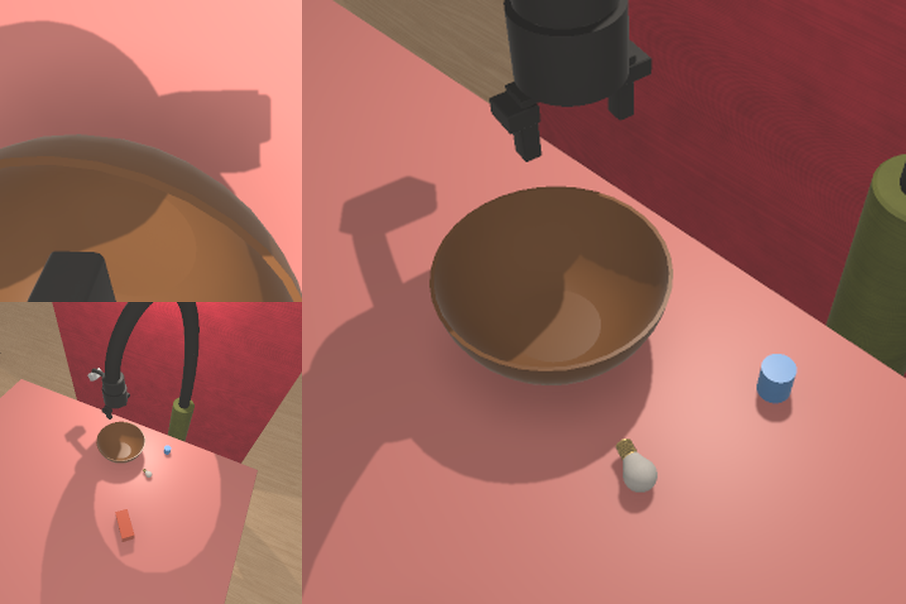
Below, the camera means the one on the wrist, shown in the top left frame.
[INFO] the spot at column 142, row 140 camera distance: 23.5cm
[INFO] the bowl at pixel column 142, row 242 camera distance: 25.8cm
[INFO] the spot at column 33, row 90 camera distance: 23.3cm
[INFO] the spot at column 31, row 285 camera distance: 27.3cm
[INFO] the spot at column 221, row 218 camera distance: 16.5cm
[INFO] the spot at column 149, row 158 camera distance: 17.4cm
